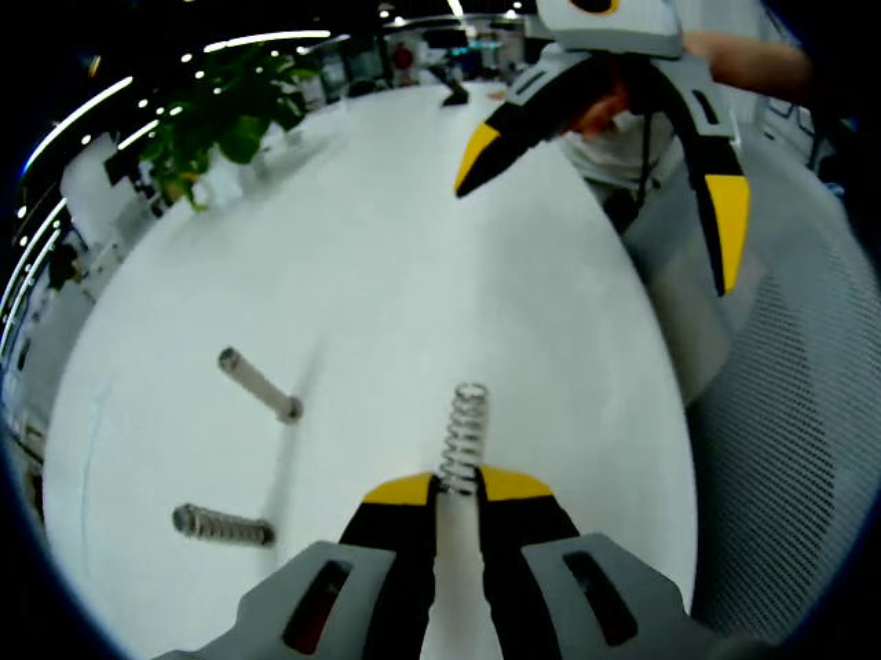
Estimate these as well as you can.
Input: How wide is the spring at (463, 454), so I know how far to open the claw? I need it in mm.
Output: 16
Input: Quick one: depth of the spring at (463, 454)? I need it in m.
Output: 0.124
